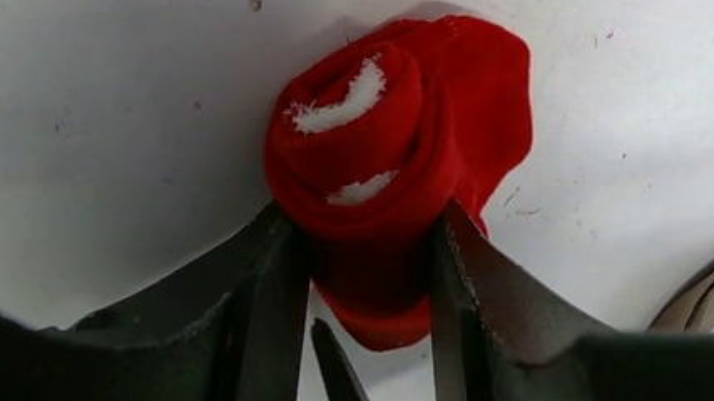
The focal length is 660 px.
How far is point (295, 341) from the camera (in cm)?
12.8
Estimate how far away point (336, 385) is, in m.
0.164
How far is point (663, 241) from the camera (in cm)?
33.0
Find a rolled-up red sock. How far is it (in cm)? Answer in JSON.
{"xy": [408, 119], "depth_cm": 12.7}
